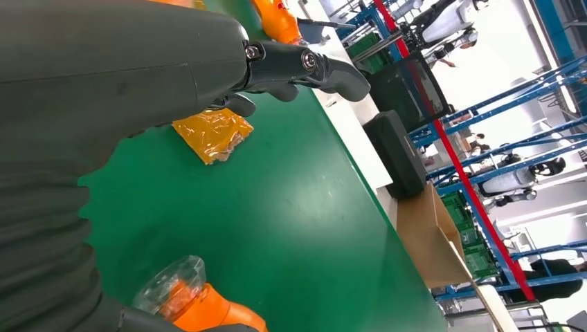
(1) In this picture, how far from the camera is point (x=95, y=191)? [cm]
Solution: Maybe 25.9 centimetres.
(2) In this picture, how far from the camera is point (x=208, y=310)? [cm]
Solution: Maybe 24.3 centimetres.
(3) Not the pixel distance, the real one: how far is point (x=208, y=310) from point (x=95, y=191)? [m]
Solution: 0.143 metres
